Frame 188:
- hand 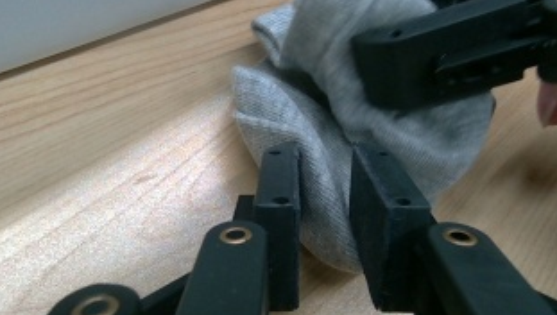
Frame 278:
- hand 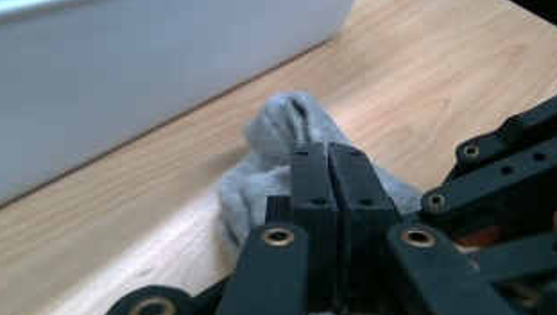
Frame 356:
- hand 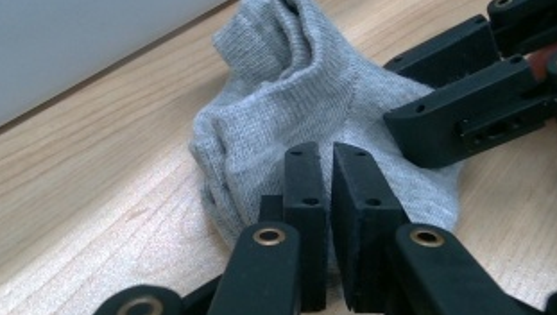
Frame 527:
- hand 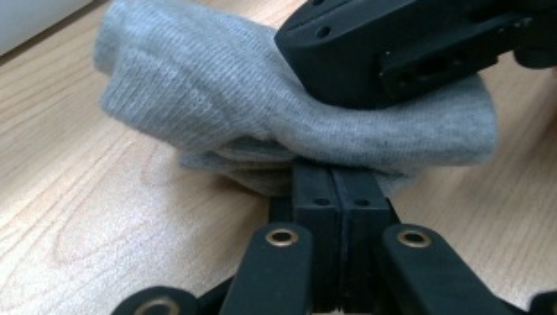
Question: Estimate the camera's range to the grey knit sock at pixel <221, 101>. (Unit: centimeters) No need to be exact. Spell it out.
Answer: eight centimetres

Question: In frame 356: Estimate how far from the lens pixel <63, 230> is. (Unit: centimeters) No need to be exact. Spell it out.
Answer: eleven centimetres

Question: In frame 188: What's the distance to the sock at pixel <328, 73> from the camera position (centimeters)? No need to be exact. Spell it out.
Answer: eleven centimetres

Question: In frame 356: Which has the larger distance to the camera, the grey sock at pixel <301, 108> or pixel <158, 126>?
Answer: pixel <158, 126>

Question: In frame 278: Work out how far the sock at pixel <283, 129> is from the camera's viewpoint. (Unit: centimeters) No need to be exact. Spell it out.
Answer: fifteen centimetres

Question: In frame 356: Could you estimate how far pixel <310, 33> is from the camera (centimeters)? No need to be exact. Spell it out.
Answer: ten centimetres

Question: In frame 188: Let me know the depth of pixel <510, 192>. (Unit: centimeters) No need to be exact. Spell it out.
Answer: fifteen centimetres

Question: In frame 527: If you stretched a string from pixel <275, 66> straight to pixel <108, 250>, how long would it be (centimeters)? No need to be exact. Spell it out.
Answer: seven centimetres

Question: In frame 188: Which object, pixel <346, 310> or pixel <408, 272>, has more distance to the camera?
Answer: pixel <346, 310>

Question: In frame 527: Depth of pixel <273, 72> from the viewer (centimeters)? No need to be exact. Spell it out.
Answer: eight centimetres

